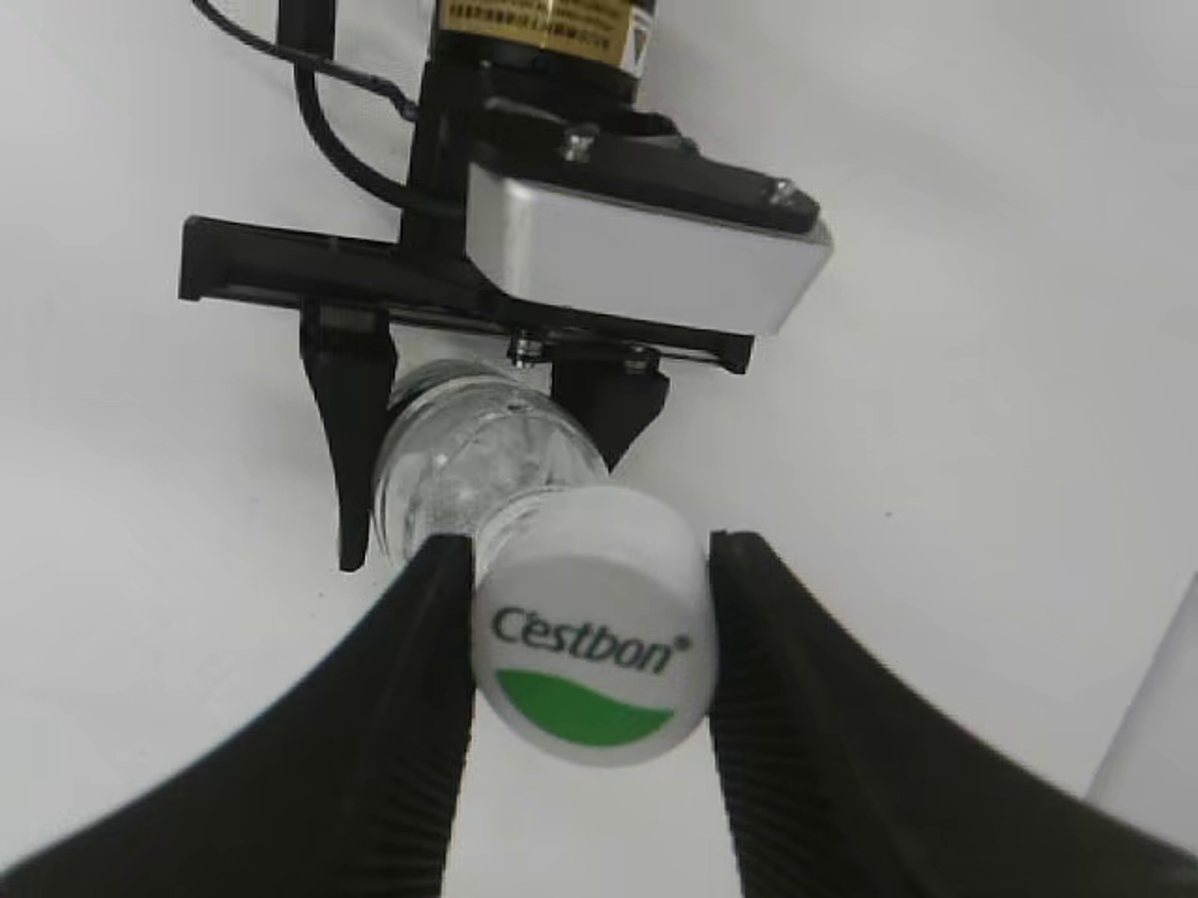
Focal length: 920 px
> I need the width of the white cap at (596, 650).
About 2.9 centimetres.
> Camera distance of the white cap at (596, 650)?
About 11.1 centimetres.
